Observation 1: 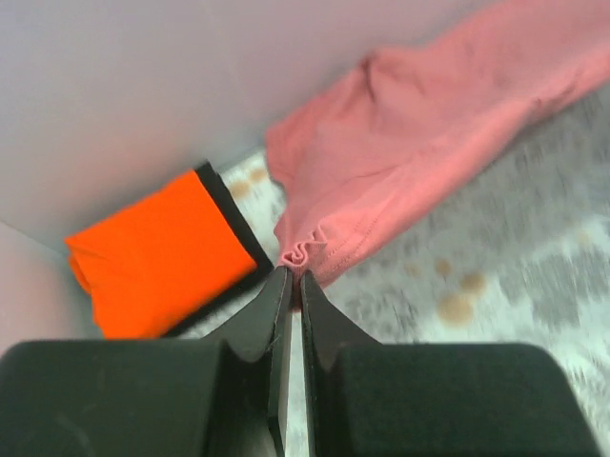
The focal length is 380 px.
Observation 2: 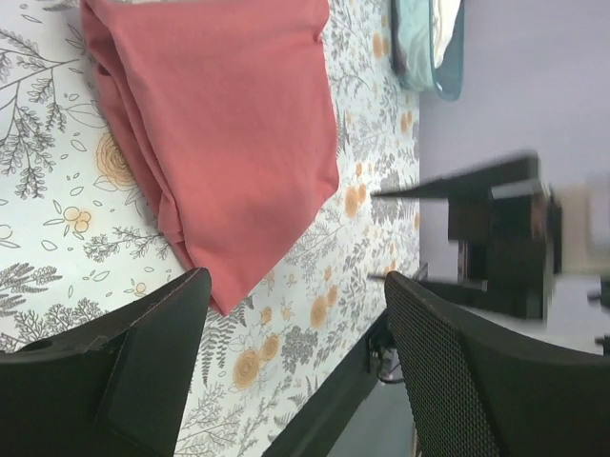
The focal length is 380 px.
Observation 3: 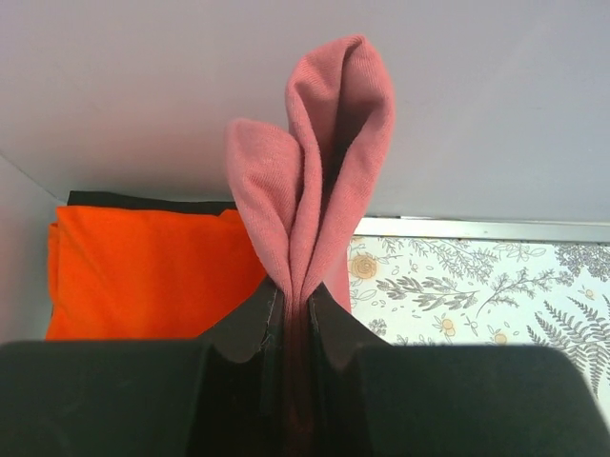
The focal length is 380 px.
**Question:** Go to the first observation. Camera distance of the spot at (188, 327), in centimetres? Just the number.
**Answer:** 49.5

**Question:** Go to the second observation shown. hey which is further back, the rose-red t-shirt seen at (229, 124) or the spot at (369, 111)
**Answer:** spot at (369, 111)

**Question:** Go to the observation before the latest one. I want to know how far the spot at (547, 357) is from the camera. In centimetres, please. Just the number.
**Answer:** 6.3

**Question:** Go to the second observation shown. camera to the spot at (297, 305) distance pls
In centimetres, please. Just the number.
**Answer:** 45.6

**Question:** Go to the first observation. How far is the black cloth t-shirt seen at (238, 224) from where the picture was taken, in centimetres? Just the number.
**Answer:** 52.8

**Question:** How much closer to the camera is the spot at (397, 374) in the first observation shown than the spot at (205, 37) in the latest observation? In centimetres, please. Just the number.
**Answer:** 17.7

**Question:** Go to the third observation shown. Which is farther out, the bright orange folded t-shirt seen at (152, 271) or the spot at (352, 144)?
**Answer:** bright orange folded t-shirt seen at (152, 271)

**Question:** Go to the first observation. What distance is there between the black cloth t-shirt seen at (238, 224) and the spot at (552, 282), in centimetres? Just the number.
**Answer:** 39.8

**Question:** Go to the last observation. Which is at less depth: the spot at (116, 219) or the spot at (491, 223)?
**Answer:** spot at (116, 219)

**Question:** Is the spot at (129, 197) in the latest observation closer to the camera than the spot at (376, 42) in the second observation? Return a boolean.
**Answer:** true

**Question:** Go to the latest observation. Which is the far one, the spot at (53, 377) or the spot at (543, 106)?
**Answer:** spot at (543, 106)

